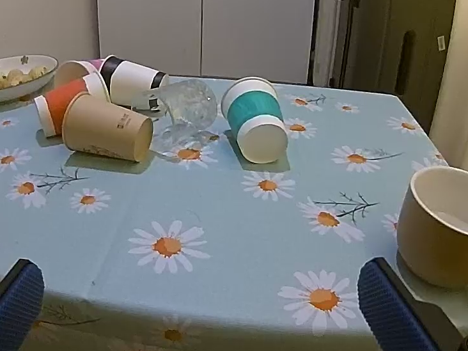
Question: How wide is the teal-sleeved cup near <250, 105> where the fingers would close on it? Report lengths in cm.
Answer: About 6.0 centimeters

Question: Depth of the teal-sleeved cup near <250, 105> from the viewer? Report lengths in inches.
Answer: About 17.4 inches

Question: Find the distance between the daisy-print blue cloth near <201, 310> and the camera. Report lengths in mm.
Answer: About 265 millimeters

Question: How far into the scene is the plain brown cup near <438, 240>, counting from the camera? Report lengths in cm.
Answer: About 24.4 centimeters

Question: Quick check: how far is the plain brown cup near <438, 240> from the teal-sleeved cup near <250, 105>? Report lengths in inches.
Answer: About 10.2 inches

